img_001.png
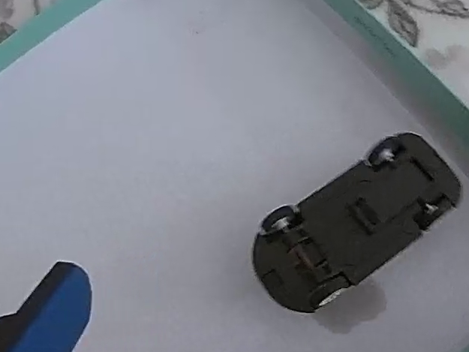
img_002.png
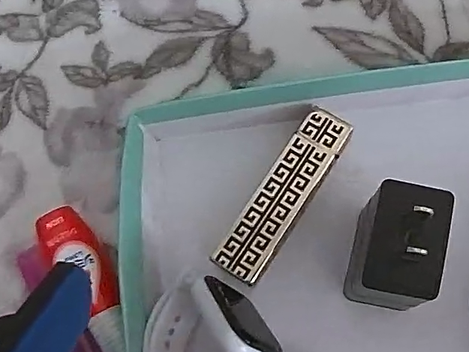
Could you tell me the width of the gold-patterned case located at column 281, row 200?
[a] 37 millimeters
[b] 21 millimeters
[b] 21 millimeters
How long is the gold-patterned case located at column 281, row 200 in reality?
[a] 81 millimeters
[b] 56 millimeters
[a] 81 millimeters
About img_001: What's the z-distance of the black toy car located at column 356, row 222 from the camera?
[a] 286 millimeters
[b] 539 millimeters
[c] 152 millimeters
[c] 152 millimeters
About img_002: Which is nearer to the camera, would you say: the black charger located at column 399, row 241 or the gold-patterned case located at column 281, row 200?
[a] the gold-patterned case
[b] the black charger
[b] the black charger
